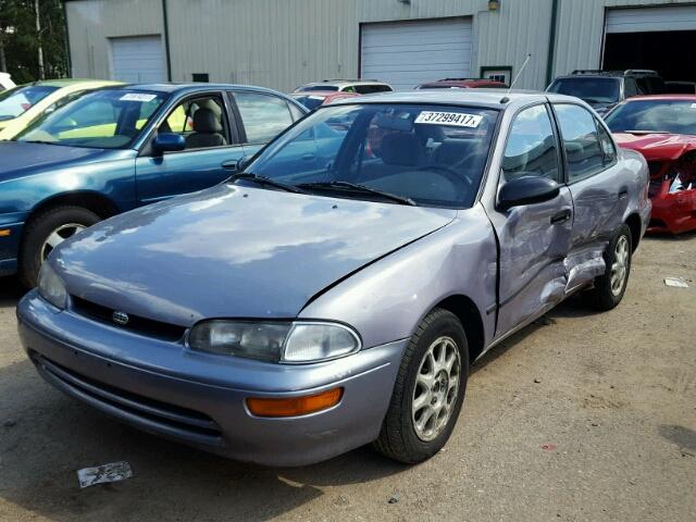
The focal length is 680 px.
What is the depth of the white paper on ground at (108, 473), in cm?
287.3
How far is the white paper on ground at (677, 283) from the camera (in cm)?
596.9
